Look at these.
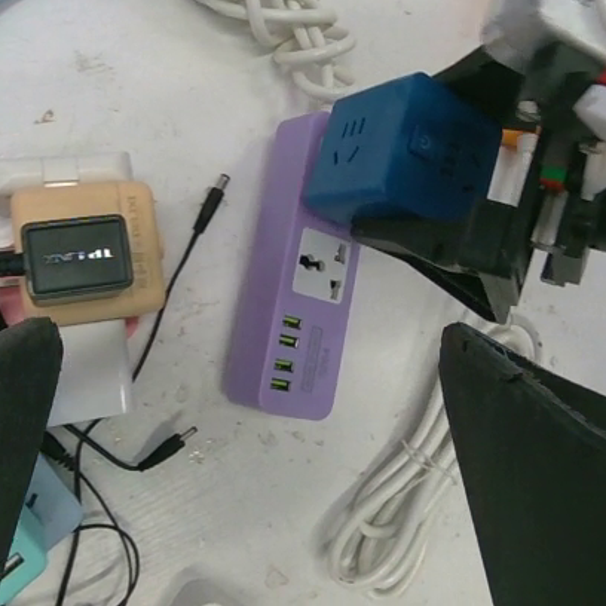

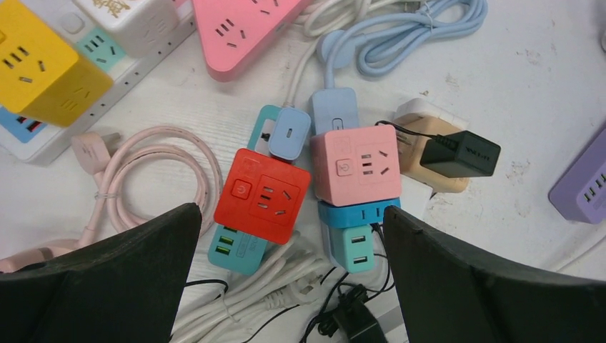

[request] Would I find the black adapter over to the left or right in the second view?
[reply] right
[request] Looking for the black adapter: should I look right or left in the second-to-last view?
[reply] left
